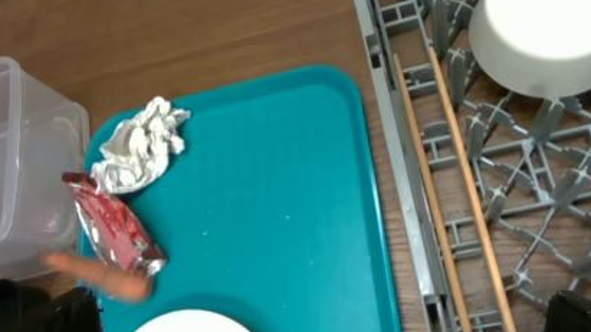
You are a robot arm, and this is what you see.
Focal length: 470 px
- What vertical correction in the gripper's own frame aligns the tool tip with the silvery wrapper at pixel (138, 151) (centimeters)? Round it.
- Move 13 cm down.
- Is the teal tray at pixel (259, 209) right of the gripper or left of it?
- Left.
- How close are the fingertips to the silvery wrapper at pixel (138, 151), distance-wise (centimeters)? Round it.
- It measures 41 cm.
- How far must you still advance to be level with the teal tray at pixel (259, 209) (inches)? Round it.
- 12 in in the pointing direction.
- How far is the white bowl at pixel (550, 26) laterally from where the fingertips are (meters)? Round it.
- I'd say 0.16 m right.
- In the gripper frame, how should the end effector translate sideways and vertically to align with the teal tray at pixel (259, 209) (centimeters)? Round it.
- Shift 6 cm left and 17 cm down.
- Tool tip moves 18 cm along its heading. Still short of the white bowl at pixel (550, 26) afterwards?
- yes
